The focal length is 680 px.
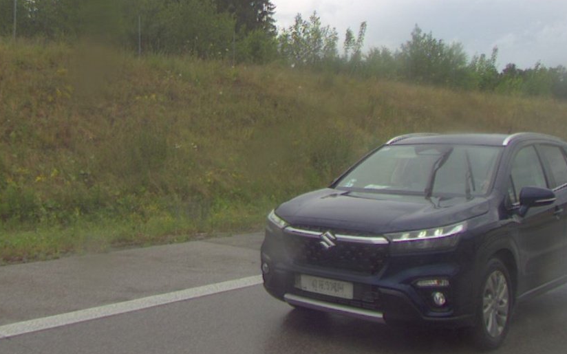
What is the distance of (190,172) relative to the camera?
1703cm

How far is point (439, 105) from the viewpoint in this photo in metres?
35.6

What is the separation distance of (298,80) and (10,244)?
20161mm

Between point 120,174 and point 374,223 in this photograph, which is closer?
point 374,223

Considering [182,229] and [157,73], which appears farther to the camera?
[157,73]

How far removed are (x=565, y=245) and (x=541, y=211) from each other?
43 centimetres

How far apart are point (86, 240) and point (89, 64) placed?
434 inches

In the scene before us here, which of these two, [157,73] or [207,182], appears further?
[157,73]

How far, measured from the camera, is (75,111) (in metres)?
16.9

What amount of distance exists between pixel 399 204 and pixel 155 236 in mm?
5824

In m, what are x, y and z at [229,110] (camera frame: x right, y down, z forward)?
(-1.73, -2.04, 21.96)

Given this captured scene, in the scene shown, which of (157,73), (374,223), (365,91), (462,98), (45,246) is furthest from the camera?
(462,98)

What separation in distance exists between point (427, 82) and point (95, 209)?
28551 millimetres

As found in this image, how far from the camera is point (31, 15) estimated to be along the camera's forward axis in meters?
24.1

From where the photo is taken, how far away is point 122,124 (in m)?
17.5

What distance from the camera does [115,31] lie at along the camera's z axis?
23.1m

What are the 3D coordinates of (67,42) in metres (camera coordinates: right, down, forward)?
(-6.60, -3.99, 20.20)

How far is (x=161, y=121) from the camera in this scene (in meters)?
19.1

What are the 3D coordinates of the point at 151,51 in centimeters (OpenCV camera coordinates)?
(-446, -413, 2294)

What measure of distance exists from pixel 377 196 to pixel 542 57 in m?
58.8

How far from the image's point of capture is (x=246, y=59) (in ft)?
97.7

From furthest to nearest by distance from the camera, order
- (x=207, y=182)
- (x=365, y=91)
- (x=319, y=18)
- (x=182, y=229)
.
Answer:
(x=319, y=18)
(x=365, y=91)
(x=207, y=182)
(x=182, y=229)

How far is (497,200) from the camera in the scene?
560 cm
